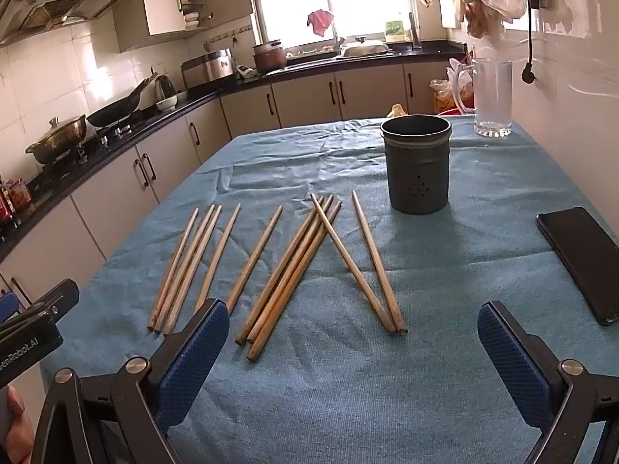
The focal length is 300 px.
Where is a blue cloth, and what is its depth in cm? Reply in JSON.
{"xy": [348, 417], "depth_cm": 16.8}
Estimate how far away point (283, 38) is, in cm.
195.2
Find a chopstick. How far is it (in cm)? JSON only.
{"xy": [395, 310], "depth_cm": 23.2}
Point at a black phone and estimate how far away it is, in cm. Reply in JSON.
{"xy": [603, 270], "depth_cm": 21.5}
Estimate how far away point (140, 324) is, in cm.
24.7
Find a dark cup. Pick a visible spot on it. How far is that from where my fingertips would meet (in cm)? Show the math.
Where the fingertips would meet: pixel (355, 297), depth ≈ 12.9 cm
Dark cup: pixel (417, 141), depth ≈ 30.2 cm
Forward = object depth − fingertip depth = 30.2 − 12.9 = 17.3 cm
Right of the fingertips ≈ 6.6 cm
Down from the fingertips ≈ -11.2 cm
Total distance = √(forward² + right² + down²) = √(17.3² + 6.6² + (-11.2)²) = 21.6 cm
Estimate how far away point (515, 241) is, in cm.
28.8
